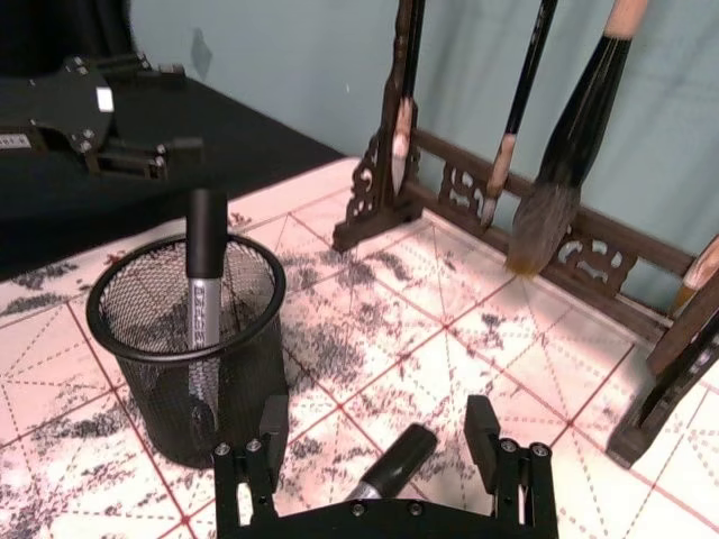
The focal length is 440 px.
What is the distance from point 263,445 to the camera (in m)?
0.14

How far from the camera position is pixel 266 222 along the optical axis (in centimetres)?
42.0

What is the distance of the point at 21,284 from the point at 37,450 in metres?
0.16

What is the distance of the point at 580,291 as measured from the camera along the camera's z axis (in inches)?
10.96

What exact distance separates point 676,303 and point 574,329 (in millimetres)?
104

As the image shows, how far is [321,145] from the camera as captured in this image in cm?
55.6

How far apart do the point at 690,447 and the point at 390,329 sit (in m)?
0.19

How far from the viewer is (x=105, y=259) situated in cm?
36.7

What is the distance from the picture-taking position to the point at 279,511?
22.4 cm

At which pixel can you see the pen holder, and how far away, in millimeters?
(126, 348), 178 millimeters

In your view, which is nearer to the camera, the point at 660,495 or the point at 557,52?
the point at 660,495

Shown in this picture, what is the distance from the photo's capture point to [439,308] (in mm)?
341

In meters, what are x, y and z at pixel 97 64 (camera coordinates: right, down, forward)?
(-0.181, -0.144, 0.306)

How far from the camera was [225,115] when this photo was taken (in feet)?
2.05

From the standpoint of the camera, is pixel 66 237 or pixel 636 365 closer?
pixel 636 365

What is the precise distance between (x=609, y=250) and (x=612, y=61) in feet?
0.35

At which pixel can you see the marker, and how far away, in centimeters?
(392, 463), 22.8 centimeters

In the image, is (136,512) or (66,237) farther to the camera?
(66,237)

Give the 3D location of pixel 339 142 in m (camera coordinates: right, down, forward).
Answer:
(-0.021, -0.160, 0.553)
